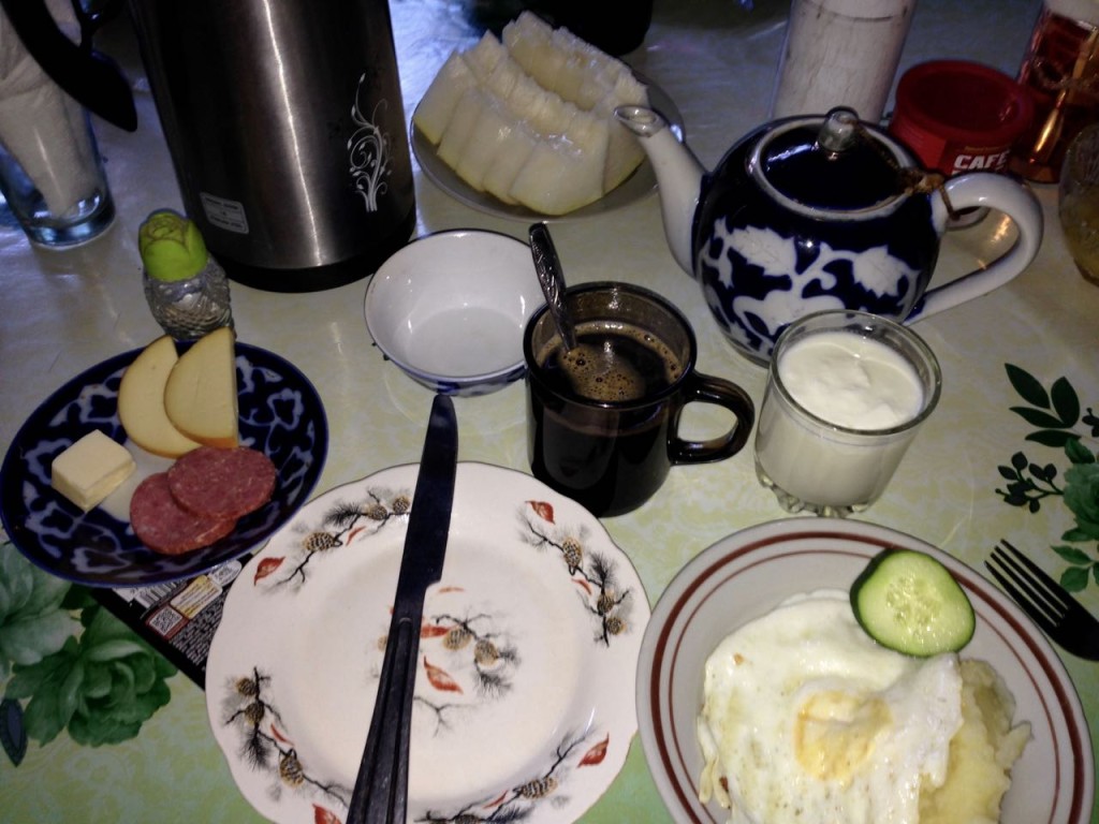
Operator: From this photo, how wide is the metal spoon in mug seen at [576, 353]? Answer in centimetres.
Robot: 3.1 centimeters
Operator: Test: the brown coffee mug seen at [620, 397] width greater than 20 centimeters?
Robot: No
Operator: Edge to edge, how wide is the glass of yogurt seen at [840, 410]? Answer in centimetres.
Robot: 7.3 centimeters
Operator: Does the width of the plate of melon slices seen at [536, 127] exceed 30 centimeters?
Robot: No
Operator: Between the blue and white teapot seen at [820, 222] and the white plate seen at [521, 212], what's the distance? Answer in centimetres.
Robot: 22.3 centimeters
